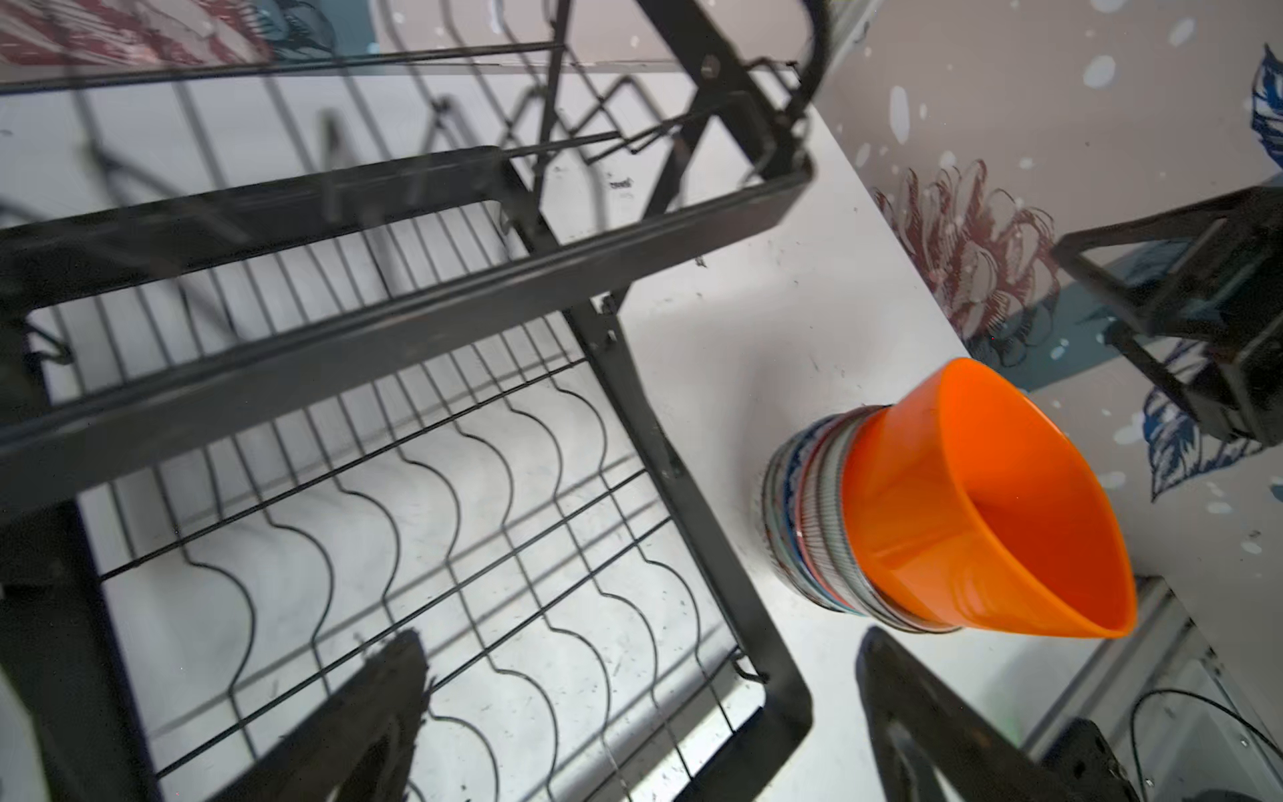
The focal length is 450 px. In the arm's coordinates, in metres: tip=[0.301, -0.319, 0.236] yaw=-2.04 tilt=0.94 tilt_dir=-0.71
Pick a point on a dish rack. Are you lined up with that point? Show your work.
Dish rack: pixel (256, 486)
Going straight down, the gripper lands at: (528, 630)
Error right in the picture ≈ -0.155 m
Error up in the picture ≈ 0.069 m
Picture right, in the arm's axes = (cos(yaw), sin(yaw)) = (cos(-2.04), sin(-2.04)) = (-0.452, -0.892)
Picture up, in the arm's axes = (-sin(yaw), cos(yaw)) = (0.892, -0.452)
Move = error right × picture right + error up × picture up = -0.155 × (-0.452, -0.892) + 0.069 × (0.892, -0.452) = (0.132, 0.107) m
Goal = tip + move = (0.301, -0.319) + (0.132, 0.107) = (0.433, -0.212) m
Distance to move = √(0.132² + 0.107²) = 0.170 m
Lined up (within 0.02 m)? 0.170 ≥ 0.02, so no
